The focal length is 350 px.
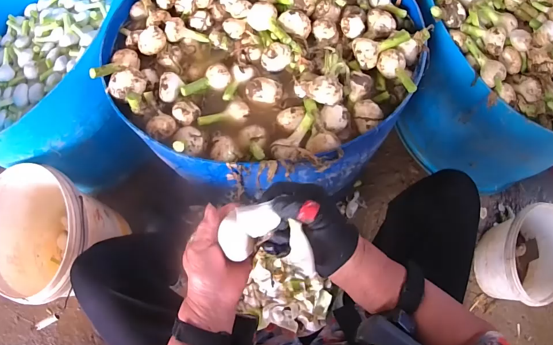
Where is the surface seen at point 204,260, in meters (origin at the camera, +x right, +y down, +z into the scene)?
(-0.074, 0.093, 0.355)

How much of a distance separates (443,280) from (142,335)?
436 millimetres

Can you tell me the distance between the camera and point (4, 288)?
547mm

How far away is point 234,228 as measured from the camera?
1.192 ft

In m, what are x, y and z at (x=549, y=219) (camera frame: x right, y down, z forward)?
(0.682, 0.120, 0.669)

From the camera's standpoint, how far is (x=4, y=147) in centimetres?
52.0

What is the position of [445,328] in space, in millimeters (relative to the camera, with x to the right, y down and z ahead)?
(182, 162, 313)

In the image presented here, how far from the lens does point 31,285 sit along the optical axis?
25.22 inches

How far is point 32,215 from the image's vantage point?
2.313 ft

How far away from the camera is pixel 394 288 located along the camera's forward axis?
33.8cm

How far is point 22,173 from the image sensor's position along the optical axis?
0.645m

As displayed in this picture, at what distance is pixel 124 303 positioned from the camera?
1.326 ft

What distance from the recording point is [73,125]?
0.606 m

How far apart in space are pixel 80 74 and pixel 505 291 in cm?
99.5
